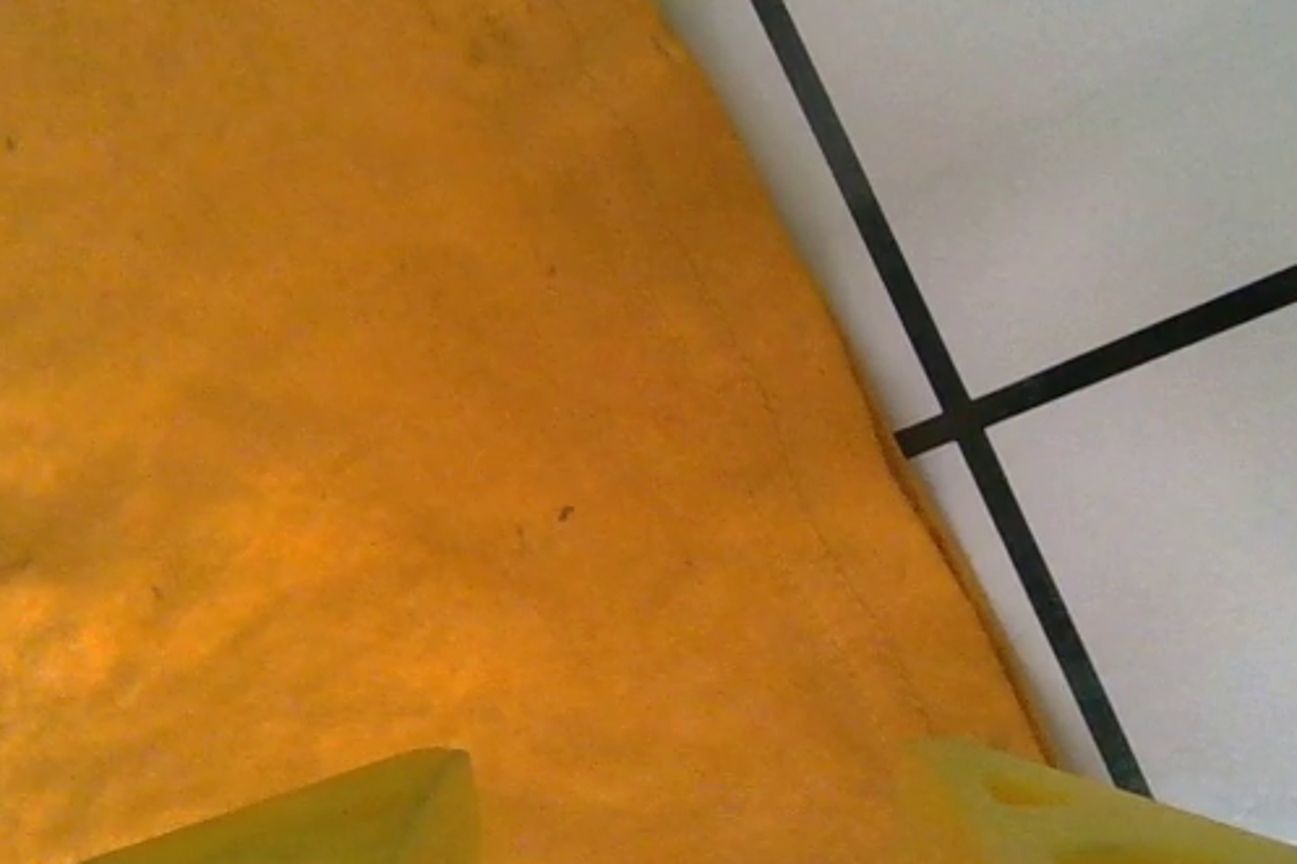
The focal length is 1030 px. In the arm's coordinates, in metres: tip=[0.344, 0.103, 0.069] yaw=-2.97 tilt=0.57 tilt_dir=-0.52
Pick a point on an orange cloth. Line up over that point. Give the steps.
Orange cloth: pixel (340, 379)
Going straight down, the gripper lands at: (861, 623)
Error right in the image ≈ -0.090 m
Error up in the image ≈ 0.033 m
Image right, in the arm's axes = (cos(yaw), sin(yaw)) = (cos(-2.97), sin(-2.97)) = (-0.985, -0.171)
Image up, in the arm's axes = (-sin(yaw), cos(yaw)) = (0.171, -0.985)
Move = error right × image right + error up × image up = -0.090 × (-0.985, -0.171) + 0.033 × (0.171, -0.985) = (0.094, -0.017) m
Goal = tip + move = (0.344, 0.103) + (0.094, -0.017) = (0.438, 0.086) m
Distance to move = √(0.094² + (-0.017)²) = 0.096 m
Lined up before the move (within 0.02 m)? 0.096 ≥ 0.02, so no
